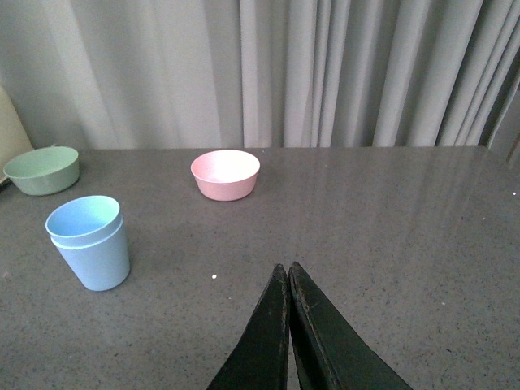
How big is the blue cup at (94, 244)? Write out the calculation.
True size ≈ 11.6 cm
Edge pixels: (74, 199), (113, 287)
Apparent size = √((113 - 74)² + (287 - 199)²) = 96 px
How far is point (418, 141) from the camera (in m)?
0.738
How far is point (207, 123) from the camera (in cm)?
70.9
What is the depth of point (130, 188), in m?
0.590
